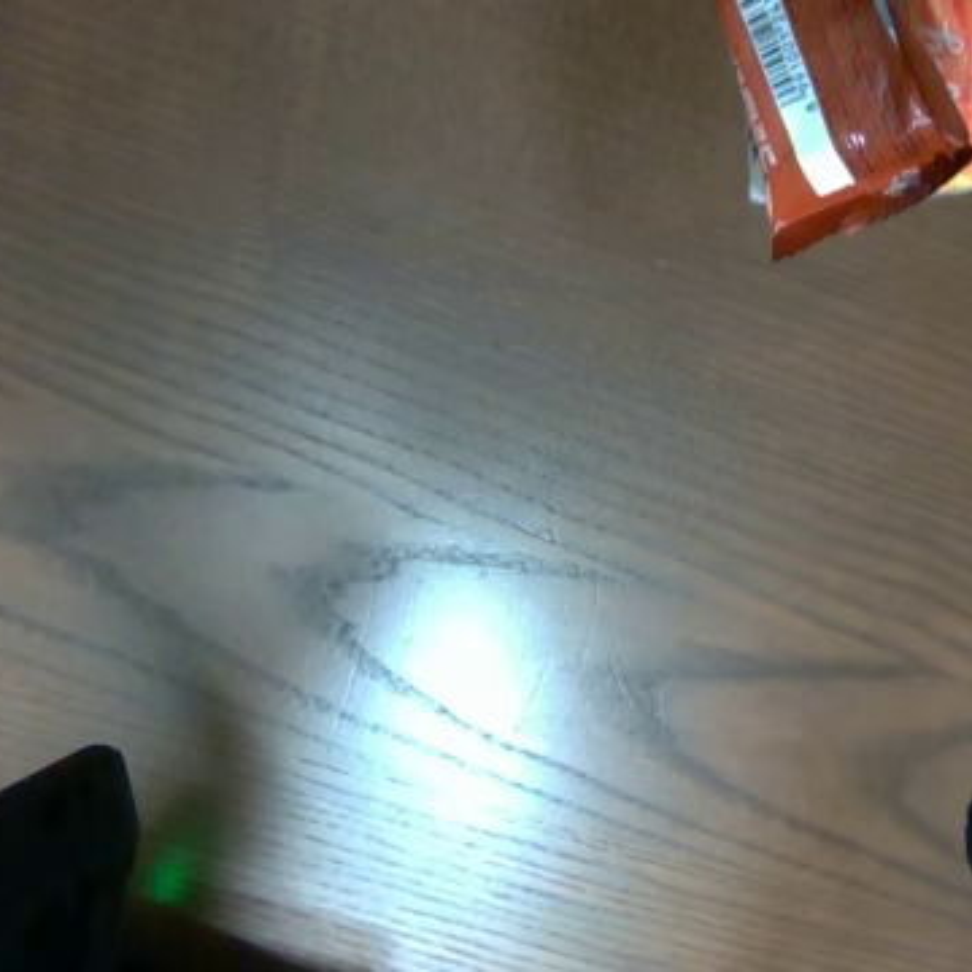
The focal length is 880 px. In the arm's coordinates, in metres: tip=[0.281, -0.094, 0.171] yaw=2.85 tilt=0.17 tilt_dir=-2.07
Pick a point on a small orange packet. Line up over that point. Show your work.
Small orange packet: at (857, 125)
Where the gripper would land: (525, 428)
Gap right in the image: about 0.072 m
Gap up in the image: about 0.082 m
Image right, in the arm's axes = (cos(yaw), sin(yaw)) = (cos(2.85), sin(2.85)) = (-0.958, 0.287)
Image up, in the arm's axes = (-sin(yaw), cos(yaw)) = (-0.287, -0.958)
Move = gap right * image right + gap up * image up = 0.072 * (-0.958, 0.287) + 0.082 * (-0.287, -0.958) = (-0.093, -0.058) m
Target = tip + move = (0.281, -0.094) + (-0.093, -0.058) = (0.188, -0.152) m
Distance to move = sqrt((-0.093)^2 + (-0.058)^2) = 0.110 m
Lined up already (within 0.02 m)? 0.110 >= 0.02, so no
